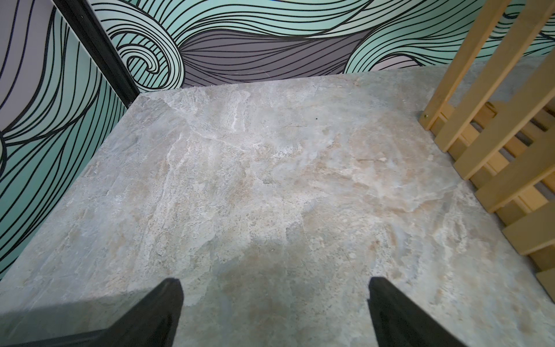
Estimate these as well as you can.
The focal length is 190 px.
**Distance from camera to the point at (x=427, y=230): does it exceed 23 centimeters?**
no

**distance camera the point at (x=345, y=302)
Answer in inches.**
5.8 inches

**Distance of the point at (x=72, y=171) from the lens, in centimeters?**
30.4 centimeters

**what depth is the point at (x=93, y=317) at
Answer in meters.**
0.153 meters

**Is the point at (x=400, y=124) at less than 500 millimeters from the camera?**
yes

